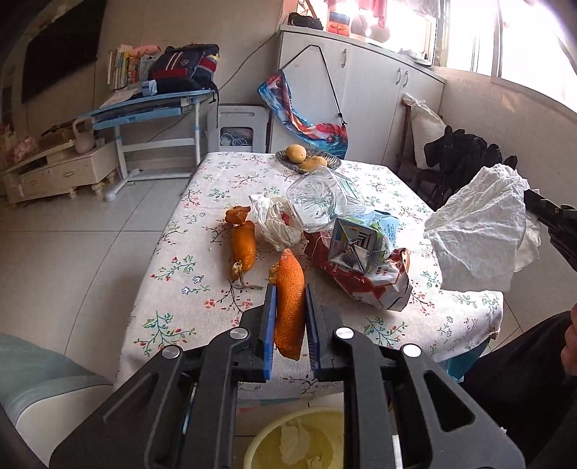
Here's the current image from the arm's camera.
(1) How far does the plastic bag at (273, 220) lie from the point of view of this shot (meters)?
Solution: About 0.246 m from the camera.
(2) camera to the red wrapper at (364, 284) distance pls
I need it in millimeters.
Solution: Close to 193 mm.
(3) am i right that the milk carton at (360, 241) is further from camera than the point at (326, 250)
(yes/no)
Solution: No.
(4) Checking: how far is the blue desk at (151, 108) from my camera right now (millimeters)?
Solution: Roughly 817 mm from the viewpoint.
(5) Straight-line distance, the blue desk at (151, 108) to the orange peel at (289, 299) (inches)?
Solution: They're about 46.4 in apart.
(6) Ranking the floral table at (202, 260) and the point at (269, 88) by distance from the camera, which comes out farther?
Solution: The point at (269, 88) sits farther back.
